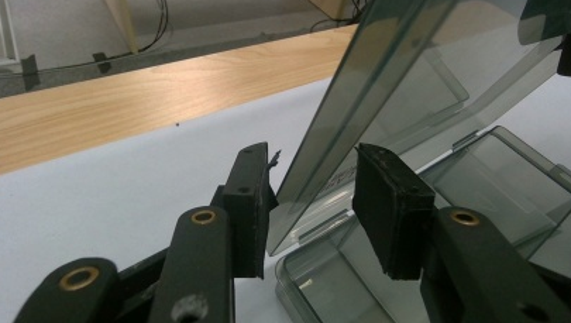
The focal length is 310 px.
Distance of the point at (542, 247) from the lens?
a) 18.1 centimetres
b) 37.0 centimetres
a
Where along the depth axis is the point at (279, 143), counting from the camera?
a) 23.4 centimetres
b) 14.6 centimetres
a
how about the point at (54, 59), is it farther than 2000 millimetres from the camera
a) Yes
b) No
b
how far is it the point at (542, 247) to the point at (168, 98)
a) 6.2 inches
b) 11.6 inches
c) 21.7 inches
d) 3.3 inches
b
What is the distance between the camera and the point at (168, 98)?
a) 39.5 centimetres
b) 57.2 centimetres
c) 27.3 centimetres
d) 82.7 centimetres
c
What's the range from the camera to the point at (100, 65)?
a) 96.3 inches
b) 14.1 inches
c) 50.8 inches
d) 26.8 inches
c
